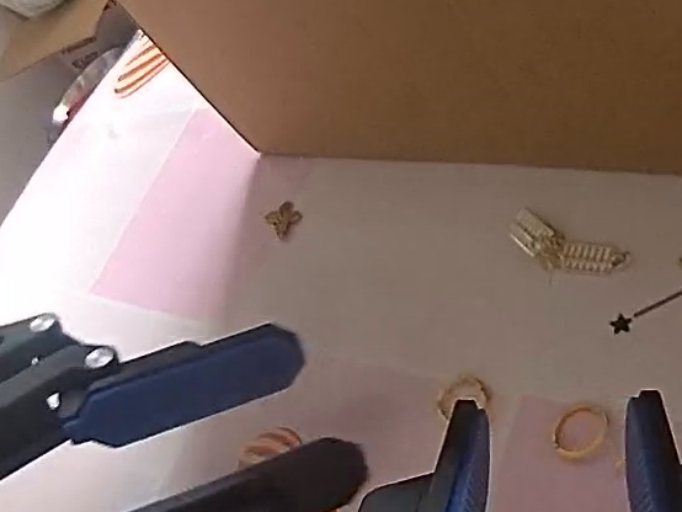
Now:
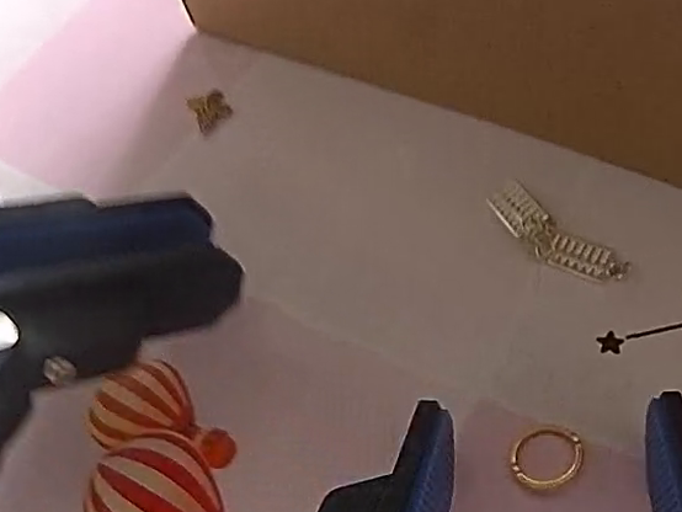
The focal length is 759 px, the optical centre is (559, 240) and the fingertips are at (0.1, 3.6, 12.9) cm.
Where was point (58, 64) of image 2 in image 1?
[157, 214]
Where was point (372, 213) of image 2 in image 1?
[420, 267]
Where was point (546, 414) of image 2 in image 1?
[576, 395]
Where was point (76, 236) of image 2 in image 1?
[183, 378]
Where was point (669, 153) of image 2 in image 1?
[640, 148]
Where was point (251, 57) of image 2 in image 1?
[308, 164]
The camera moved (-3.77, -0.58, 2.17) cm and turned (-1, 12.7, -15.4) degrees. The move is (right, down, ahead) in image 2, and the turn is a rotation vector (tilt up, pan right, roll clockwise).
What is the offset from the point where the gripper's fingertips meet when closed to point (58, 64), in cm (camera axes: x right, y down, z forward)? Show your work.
Same point in image 1: (157, 214)
Lens distortion: too large to triangulate
Depth by eye ≈ 20.5 cm
Right of the camera ≈ -16.5 cm
Down from the camera ≈ -5.8 cm
Offset = (right, down, depth) - fingertips = (-16.5, -5.8, 20.5) - (0.1, 3.6, 12.9) = (-16.6, -9.4, 7.6) cm
If I closed now, would that point be between the fingertips? no
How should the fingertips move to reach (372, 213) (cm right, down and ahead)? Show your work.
Same point in image 1: (420, 267)
Lens distortion: small
Without the rotation = (420, 267) rotated by (1, -12.7, 15.4) degrees = (237, 191)
Shift in x = 237 - 372 = -135 px
Pixels from centre = 237 - 559 = -322 px
Depth = (focal length · move right - pixels from centre · move ahead) / shift = (759 · (-3.77) - (-322) · 2.17) / (-135) = (-2861.43 - (-698.74)) / (-135) = -2162.69 / (-135) = 16.0 cm
Right of the camera = (x - centre x) · depth / focal length = (372 - 559) · 16.0 / 759 = -3.9 cm
Down from the camera = (y - centre y) · depth / focal length = (213 - 240) · 16.0 / 759 = -0.6 cm
Offset = (right, down, depth) - fingertips = (-3.9, -0.6, 16.0) - (0.1, 3.6, 12.9) = (-4.0, -4.2, 3.1) cm
If I closed now, would that point be between the fingertips? no
